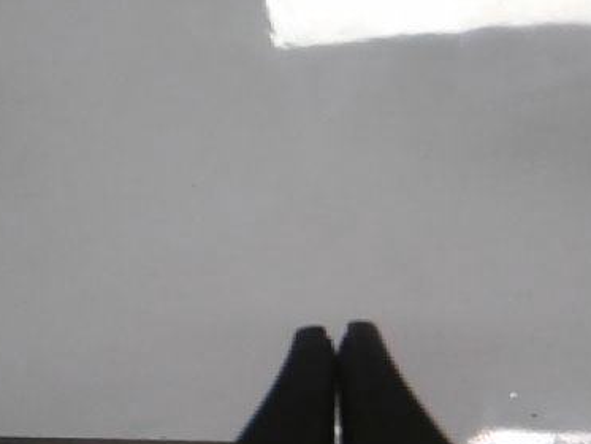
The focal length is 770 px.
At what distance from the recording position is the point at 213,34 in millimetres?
312

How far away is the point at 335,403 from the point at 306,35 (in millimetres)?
234

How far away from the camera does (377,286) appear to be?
0.28 meters

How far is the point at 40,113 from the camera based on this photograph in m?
0.32

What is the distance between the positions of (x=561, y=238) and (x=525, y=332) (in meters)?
0.04

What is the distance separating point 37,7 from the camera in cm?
32.8

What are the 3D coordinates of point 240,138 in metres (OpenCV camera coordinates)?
(-0.021, -0.032, 0.299)

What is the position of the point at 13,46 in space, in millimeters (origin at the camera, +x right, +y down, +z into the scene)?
(-117, -73, 326)

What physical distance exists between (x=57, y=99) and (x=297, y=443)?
0.26 m

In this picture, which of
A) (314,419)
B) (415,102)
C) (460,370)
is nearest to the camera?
(314,419)

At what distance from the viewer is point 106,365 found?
28.8 cm

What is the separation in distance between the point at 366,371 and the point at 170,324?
19.9 cm

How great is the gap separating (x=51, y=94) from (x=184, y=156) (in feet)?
0.21

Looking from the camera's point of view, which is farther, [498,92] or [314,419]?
[498,92]

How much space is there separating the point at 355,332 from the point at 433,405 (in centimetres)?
17.0

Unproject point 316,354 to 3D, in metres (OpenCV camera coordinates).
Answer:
(0.003, 0.017, 0.102)

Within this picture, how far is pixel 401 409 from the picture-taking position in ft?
0.29

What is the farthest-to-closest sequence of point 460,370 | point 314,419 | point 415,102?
point 415,102, point 460,370, point 314,419

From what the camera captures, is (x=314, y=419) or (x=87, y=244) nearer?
(x=314, y=419)

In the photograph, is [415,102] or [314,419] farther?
[415,102]

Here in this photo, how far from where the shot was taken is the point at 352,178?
288 millimetres

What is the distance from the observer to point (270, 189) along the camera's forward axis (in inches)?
11.53

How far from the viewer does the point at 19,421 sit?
0.29 meters
